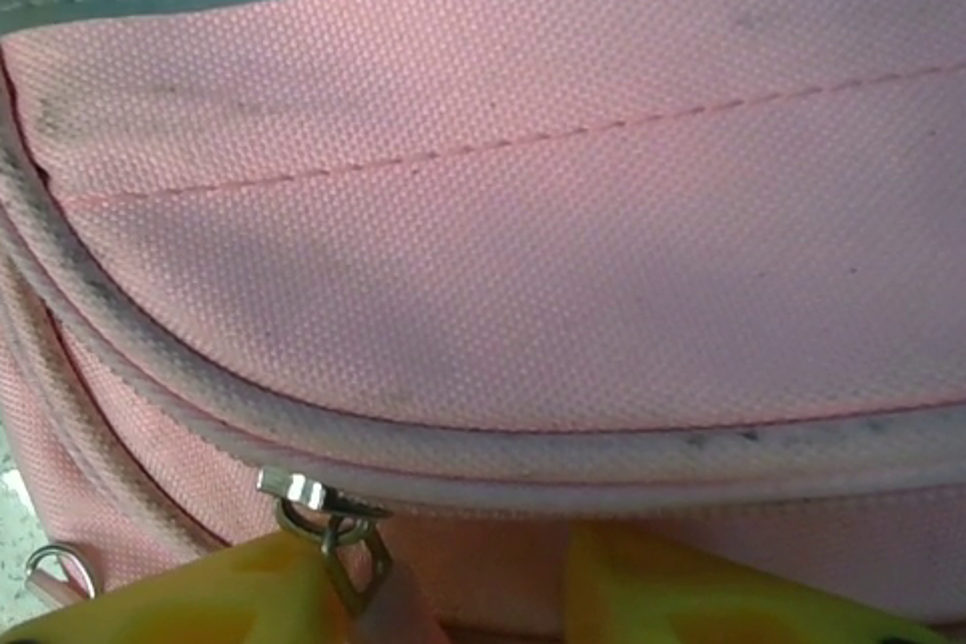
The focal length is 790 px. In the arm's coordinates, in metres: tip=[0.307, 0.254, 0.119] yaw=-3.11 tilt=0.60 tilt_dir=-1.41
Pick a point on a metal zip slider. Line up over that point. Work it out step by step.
Metal zip slider: pixel (304, 492)
Going straight down, the gripper lands at: (454, 558)
Gap right in the image ≈ -0.013 m
Gap up in the image ≈ 0.010 m
Image right, in the arm's axes = (cos(yaw), sin(yaw)) = (cos(-3.11), sin(-3.11)) = (-1.000, -0.032)
Image up, in the arm's axes = (-sin(yaw), cos(yaw)) = (0.032, -1.000)
Move = gap right × image right + gap up × image up = -0.013 × (-1.000, -0.032) + 0.010 × (0.032, -1.000) = (0.013, -0.010) m
Target = tip + move = (0.307, 0.254) + (0.013, -0.010) = (0.320, 0.244) m
Distance to move = √(0.013² + (-0.010)²) = 0.016 m
Already lined up (within 0.02 m)? 0.016 < 0.02, so yes
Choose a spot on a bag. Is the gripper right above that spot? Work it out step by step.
Bag: pixel (601, 239)
Going straight down, the gripper lands at: (454, 558)
Gap right in the image ≈ 0.016 m
Gap up in the image ≈ 0.033 m
Image right, in the arm's axes = (cos(yaw), sin(yaw)) = (cos(-3.11), sin(-3.11)) = (-1.000, -0.032)
Image up, in the arm's axes = (-sin(yaw), cos(yaw)) = (0.032, -1.000)
Move = gap right × image right + gap up × image up = 0.016 × (-1.000, -0.032) + 0.033 × (0.032, -1.000) = (-0.015, -0.034) m
Target = tip + move = (0.307, 0.254) + (-0.015, -0.034) = (0.292, 0.220) m
Distance to move = √((-0.015)² + (-0.034)²) = 0.037 m
Lined up (within 0.02 m)? 0.037 ≥ 0.02, so no
